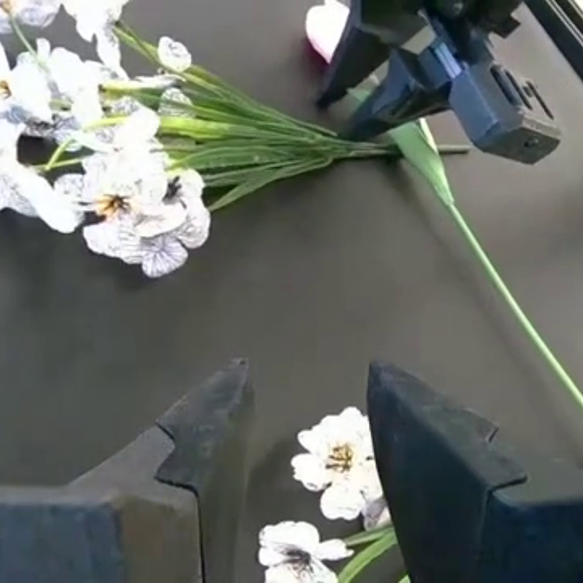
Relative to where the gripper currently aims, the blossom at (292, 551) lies 1 mm left and 109 mm down.
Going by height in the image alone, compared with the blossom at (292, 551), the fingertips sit higher.
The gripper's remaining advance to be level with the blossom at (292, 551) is 63 mm.
